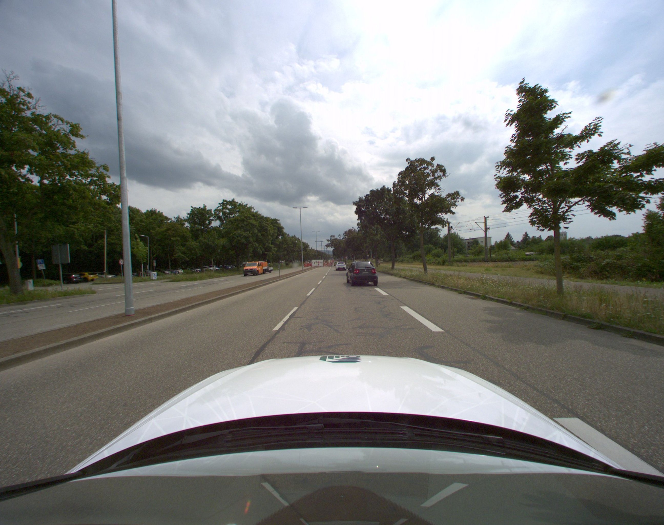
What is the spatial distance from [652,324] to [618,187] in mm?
3506

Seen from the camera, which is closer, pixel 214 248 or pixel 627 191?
pixel 627 191

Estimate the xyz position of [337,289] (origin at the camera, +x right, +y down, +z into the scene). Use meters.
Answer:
(0.04, 1.54, 13.47)

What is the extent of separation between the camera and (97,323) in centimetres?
584

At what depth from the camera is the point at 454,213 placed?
1814 centimetres

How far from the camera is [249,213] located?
47.0 metres

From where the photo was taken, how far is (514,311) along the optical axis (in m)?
7.17

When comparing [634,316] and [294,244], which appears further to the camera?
[294,244]

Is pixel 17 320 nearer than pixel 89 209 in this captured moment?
Yes

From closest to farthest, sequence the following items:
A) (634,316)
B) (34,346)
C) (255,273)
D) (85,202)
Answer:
(34,346)
(634,316)
(85,202)
(255,273)

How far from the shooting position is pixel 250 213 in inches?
1837

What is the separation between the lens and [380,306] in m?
8.31

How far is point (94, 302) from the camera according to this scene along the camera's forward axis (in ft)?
39.1

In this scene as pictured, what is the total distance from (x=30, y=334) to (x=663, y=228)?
1175 inches

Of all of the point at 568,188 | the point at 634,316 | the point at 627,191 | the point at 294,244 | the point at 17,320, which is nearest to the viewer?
the point at 634,316

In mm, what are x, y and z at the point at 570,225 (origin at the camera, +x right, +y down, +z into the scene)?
(7698, -1135, 8169)

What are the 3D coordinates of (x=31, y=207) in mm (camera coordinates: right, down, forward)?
(-18474, -3202, 15051)

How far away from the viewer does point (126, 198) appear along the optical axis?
6.84 m

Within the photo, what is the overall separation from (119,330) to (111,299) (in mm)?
10434

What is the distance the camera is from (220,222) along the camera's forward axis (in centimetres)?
5079

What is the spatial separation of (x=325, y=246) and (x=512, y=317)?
74.2m

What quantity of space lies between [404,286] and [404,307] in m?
6.98

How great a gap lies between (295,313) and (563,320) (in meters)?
6.88
